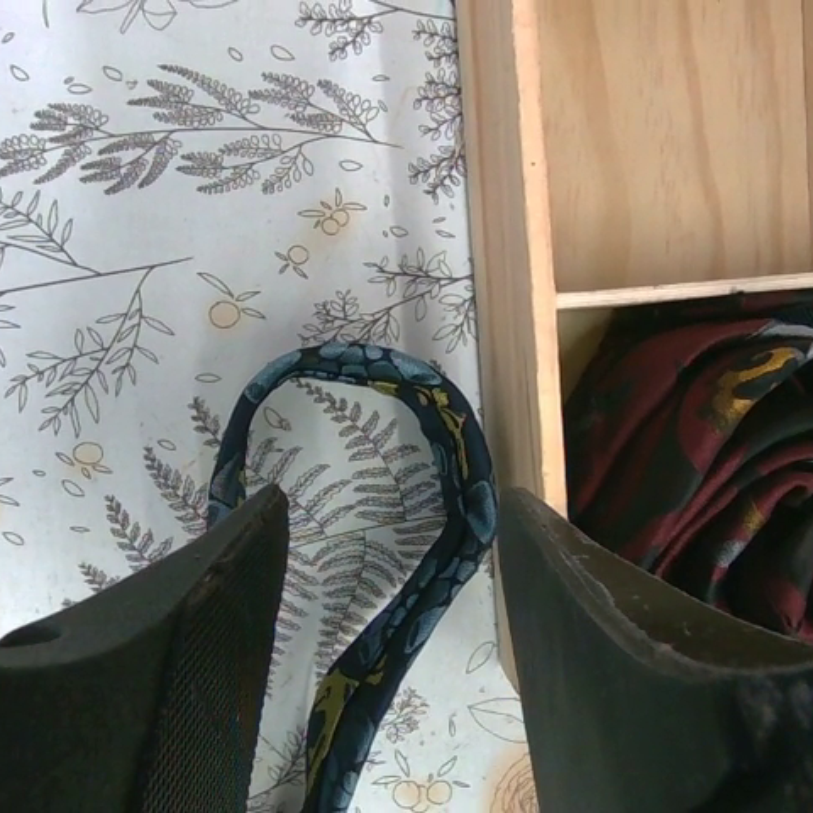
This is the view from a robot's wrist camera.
**Question:** Is the arm lined up on the fabric seen at (732, 407), give or take 0.03m? (yes/no)
**Answer:** No

**Question:** How far left or right of the fingertips is the wooden tray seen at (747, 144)? (Unit: metres)
**Answer:** Right 0.11m

**Question:** How far should I advance the hand so its fingertips are level with the wooden tray? (Unit: metres)
**Answer:** ~0.13m

